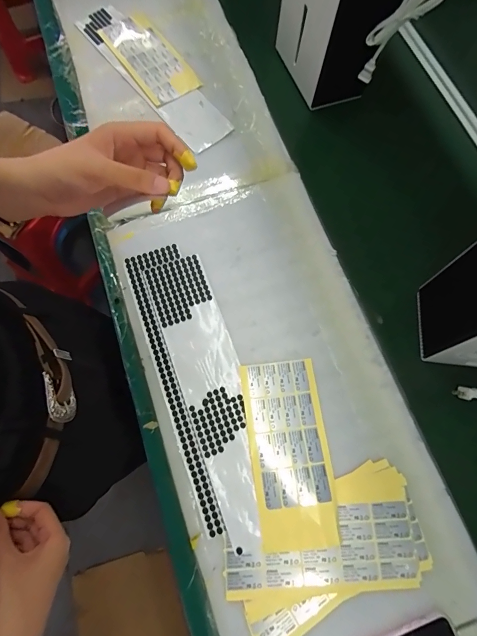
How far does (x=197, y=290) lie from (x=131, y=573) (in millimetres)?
1033

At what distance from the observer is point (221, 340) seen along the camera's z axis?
0.63 meters

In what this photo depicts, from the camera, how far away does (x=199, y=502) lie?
54.7 cm

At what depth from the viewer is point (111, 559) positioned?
114.8 centimetres

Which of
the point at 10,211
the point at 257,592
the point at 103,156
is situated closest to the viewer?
the point at 103,156

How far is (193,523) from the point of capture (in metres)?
0.54

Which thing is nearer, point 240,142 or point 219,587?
point 219,587

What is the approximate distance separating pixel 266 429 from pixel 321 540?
0.17 meters

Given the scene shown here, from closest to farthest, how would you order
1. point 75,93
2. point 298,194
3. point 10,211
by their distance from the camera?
point 10,211
point 298,194
point 75,93

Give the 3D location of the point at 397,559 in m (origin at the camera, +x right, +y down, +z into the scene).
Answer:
(0.234, 0.354, 0.521)

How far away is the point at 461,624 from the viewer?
19.60 inches

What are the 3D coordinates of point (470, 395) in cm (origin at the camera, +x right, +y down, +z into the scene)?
(38.8, 13.0, 59.4)

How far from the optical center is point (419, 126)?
786 mm

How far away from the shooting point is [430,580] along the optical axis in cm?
50.9

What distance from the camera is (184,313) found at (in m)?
0.64

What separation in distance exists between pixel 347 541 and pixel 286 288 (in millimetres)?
414

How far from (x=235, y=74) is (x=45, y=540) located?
895 millimetres

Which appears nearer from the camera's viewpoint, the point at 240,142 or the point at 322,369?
the point at 322,369

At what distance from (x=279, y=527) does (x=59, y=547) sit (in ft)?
1.05

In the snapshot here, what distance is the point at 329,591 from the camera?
1.689 ft

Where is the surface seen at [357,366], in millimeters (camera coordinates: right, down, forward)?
(204, 84, 609)

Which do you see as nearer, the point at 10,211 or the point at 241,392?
the point at 10,211

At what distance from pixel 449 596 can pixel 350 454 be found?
0.734 feet
